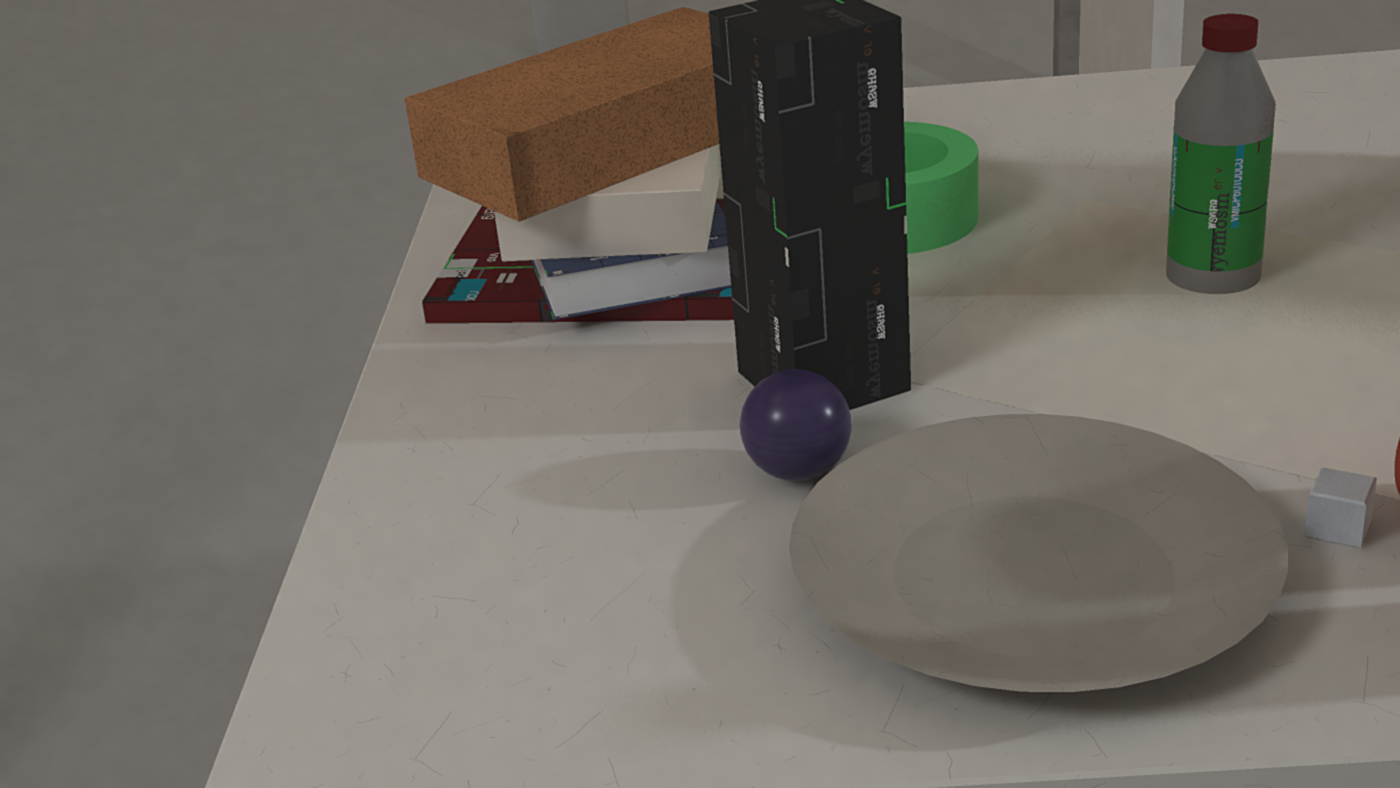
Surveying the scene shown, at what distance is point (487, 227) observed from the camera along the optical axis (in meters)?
1.153

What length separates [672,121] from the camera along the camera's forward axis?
102.6 cm

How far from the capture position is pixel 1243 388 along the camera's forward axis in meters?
0.912

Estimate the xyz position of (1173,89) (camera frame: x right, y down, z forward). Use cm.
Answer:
(36.7, -23.6, 131.8)

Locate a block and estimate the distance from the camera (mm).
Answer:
(1340, 507), 773 mm

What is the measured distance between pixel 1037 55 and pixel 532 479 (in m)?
3.255

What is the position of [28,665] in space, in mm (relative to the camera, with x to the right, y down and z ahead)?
(-861, 348, 2177)

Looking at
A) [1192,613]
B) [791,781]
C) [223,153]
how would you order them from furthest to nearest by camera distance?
[223,153]
[1192,613]
[791,781]

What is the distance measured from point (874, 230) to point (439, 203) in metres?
0.457

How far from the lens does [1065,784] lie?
66.7cm

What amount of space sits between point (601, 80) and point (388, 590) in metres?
0.362

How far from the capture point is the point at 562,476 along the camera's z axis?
89.2 centimetres

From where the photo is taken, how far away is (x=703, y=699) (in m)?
0.724

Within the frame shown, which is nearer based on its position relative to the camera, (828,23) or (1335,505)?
(1335,505)

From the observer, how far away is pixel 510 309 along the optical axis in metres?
1.053

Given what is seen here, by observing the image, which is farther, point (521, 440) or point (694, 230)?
point (694, 230)

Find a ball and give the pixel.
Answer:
(795, 425)

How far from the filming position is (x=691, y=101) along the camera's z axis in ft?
3.383

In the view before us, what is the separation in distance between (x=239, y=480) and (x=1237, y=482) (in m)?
1.985
